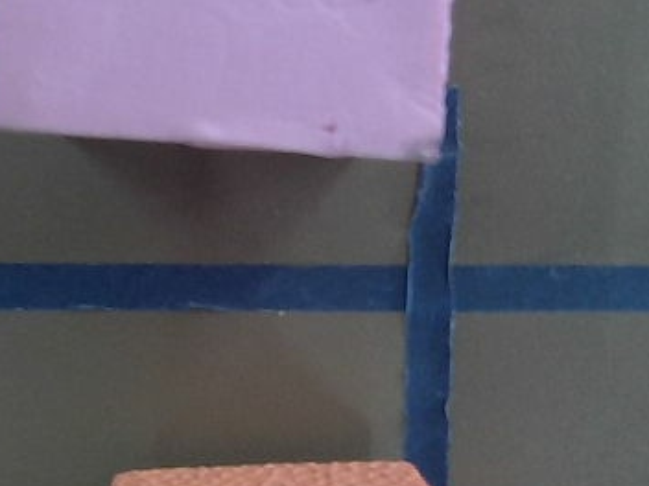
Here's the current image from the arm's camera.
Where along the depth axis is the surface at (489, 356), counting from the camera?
Approx. 187 mm

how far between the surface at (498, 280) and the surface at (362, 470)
Approx. 51 mm

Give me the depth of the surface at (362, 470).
Approx. 160 mm

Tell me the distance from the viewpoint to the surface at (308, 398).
Approx. 182 mm

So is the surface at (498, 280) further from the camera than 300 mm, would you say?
No

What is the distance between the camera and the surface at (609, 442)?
Approx. 193 mm

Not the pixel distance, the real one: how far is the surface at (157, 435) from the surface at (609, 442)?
Approx. 96 mm

